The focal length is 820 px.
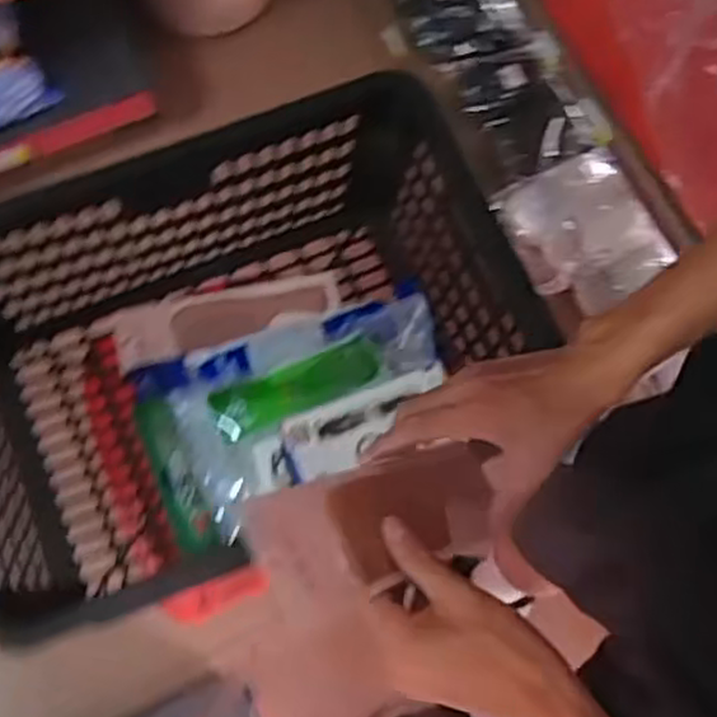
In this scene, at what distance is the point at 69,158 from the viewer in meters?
1.349

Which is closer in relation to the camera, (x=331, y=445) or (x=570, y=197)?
(x=331, y=445)

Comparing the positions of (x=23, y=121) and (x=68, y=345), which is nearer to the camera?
(x=68, y=345)

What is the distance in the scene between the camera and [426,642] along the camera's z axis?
425 mm

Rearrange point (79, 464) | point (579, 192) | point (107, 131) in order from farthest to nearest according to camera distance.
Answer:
point (107, 131) > point (579, 192) > point (79, 464)

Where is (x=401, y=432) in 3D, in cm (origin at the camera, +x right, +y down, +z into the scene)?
(2.6, 4.5, 50.7)

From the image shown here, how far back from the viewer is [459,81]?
1.356 meters

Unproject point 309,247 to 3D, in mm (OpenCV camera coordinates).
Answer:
(-57, -129, 943)

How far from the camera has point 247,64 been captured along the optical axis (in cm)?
148.0

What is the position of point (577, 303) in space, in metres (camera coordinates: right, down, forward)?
(0.325, -0.083, 1.246)

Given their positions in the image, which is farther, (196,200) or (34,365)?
(34,365)

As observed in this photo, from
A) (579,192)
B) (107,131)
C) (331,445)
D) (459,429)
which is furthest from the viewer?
(107,131)

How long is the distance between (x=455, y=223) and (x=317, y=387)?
0.664 feet

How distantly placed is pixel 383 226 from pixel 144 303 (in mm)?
285

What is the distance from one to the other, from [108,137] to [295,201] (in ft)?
2.080

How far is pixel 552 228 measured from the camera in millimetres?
1217

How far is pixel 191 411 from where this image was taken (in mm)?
795

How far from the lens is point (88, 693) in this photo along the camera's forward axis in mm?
1245

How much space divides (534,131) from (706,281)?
2.952ft

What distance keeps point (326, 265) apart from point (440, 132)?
0.814 ft

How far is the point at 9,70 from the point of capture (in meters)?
1.255

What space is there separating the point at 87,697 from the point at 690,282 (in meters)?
1.124

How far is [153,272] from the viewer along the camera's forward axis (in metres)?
0.884
